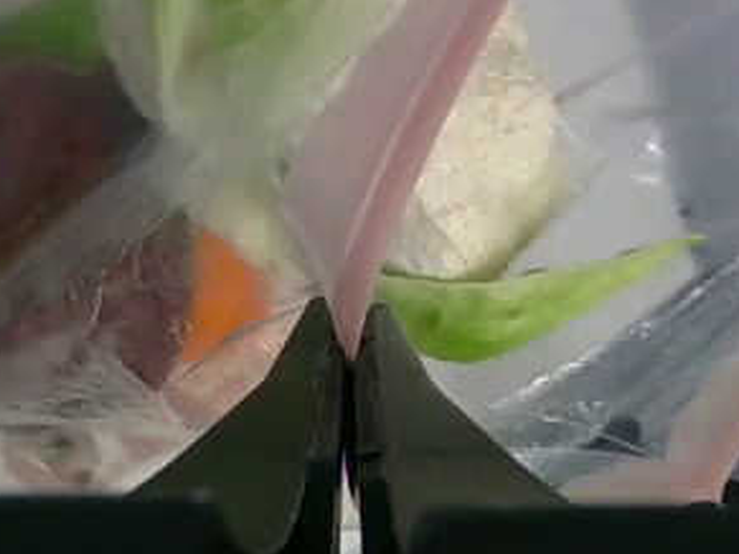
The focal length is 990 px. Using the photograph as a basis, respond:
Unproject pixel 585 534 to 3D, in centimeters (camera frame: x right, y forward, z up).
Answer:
(0.7, 3.4, -0.9)

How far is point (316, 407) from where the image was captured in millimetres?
99

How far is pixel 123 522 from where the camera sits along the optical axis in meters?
0.034

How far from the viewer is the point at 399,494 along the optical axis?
7.7cm

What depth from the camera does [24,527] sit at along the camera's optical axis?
0.110ft

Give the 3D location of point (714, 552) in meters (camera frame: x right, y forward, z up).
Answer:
(0.011, 0.033, -0.009)

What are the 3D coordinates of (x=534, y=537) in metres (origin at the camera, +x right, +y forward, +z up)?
(0.005, 0.034, -0.009)

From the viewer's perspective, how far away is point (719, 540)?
34mm

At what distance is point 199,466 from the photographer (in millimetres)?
85

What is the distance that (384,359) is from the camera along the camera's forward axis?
0.114 meters

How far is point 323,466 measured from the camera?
3.42 inches

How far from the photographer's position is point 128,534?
0.109 ft
